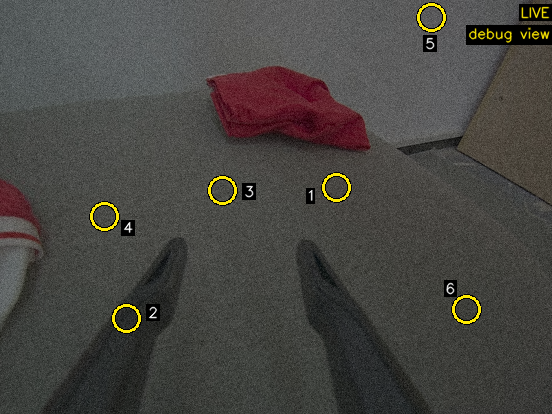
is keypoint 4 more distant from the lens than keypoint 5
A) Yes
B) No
B) No
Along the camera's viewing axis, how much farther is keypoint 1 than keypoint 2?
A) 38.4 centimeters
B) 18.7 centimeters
B) 18.7 centimeters
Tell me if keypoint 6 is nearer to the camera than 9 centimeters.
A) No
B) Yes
A) No
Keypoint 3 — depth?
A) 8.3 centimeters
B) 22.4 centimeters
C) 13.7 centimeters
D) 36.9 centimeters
B) 22.4 centimeters
